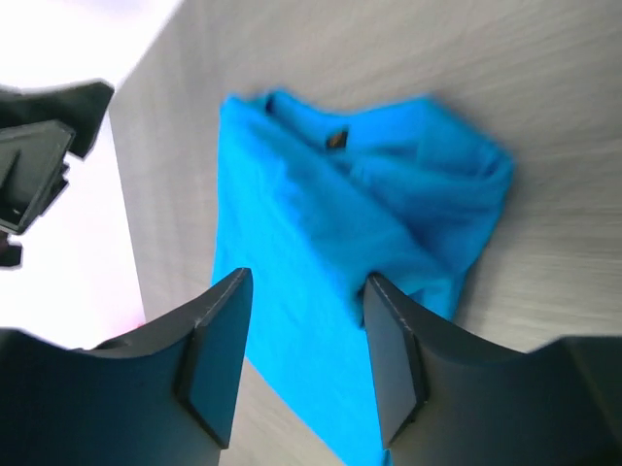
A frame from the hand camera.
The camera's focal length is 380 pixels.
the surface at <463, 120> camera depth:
17.0 centimetres
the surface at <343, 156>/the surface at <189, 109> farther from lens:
the surface at <189, 109>
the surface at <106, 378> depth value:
4.8 centimetres
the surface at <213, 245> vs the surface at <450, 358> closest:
the surface at <450, 358>
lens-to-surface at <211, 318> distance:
9.3 centimetres
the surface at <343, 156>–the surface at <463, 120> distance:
7.4 centimetres
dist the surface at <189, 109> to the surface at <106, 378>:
42.8 centimetres
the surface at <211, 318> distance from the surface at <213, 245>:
35.4 centimetres
